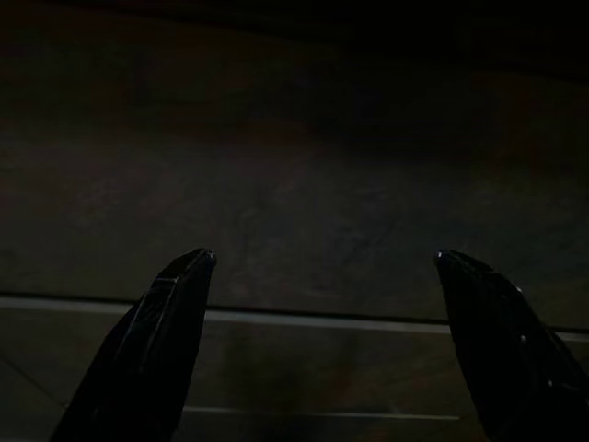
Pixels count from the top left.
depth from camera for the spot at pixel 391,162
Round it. 15 cm
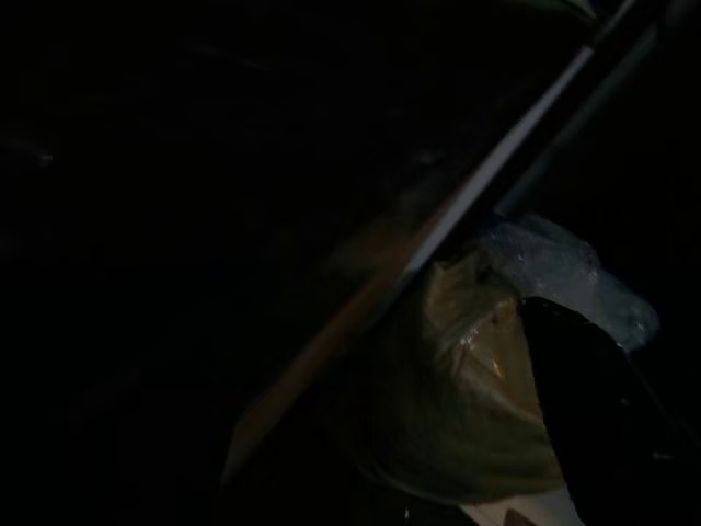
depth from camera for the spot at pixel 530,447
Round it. 68 cm
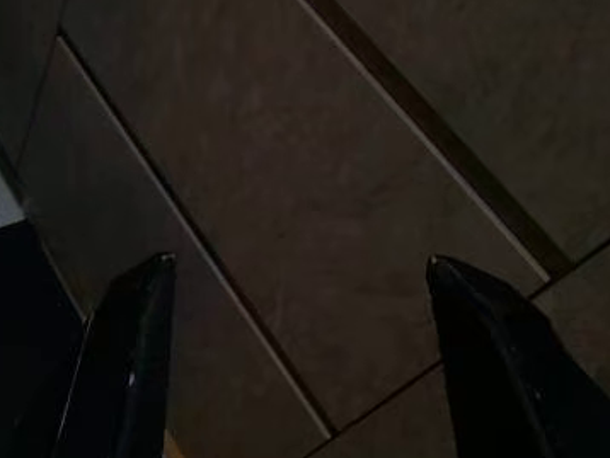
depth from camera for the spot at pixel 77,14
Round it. 63 cm
